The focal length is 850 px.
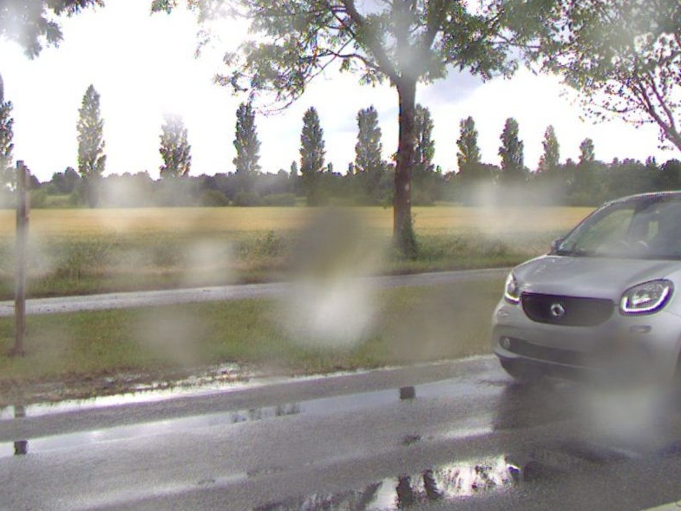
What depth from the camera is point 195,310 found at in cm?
1088

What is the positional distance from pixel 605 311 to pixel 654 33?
21.8 metres

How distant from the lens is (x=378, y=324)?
10168 mm

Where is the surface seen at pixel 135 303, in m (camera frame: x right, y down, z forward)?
(-2.70, 0.62, 11.07)

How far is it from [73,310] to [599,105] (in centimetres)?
2706

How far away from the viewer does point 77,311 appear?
10.2 m

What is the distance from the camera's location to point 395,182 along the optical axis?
21828 millimetres

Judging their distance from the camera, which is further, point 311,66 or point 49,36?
point 311,66

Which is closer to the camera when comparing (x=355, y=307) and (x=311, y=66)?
(x=355, y=307)

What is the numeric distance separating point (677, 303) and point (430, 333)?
309 centimetres

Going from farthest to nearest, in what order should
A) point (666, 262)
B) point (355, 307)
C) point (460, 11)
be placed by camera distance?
1. point (460, 11)
2. point (355, 307)
3. point (666, 262)

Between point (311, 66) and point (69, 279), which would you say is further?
point (311, 66)

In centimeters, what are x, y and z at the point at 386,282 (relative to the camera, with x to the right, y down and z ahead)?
(69, 41, 1447)

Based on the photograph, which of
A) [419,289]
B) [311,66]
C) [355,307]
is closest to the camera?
[355,307]

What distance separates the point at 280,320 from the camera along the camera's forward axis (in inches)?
412

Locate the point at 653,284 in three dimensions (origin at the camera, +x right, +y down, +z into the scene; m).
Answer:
(2.31, 0.19, 6.96)

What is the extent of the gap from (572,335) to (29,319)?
593cm

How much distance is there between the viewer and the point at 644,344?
6961 mm

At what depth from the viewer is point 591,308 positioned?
7328mm

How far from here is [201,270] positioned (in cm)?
1624

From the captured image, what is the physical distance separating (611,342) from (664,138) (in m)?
27.2

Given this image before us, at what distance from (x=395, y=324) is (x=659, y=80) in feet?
78.1

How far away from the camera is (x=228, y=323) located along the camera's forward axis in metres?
10.1
